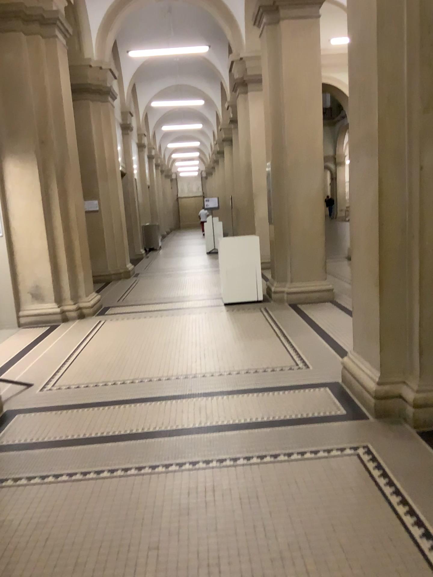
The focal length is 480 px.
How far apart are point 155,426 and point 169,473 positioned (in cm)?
63

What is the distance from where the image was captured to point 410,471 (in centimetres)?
258

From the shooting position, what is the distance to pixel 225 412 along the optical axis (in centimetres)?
347

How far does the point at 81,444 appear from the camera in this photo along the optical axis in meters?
3.14

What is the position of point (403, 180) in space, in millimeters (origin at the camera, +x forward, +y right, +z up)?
(3010, 1174, 672)

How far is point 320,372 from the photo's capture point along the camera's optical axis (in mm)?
4145

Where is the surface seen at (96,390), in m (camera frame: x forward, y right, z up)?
(4.08, -1.03, -0.88)

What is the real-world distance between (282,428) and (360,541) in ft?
3.64

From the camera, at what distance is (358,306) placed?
3.60m

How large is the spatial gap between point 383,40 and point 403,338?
1.89 m

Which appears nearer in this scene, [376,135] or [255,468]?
[255,468]

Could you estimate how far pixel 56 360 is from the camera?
4922mm

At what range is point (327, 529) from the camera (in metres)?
2.17

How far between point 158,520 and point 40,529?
0.57 m

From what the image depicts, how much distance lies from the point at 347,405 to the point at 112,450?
1664 mm

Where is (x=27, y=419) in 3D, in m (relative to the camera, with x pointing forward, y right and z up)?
(3.59, -1.43, -1.00)

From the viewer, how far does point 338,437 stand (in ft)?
9.82

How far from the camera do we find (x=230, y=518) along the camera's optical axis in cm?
229

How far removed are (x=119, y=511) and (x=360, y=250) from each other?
232cm
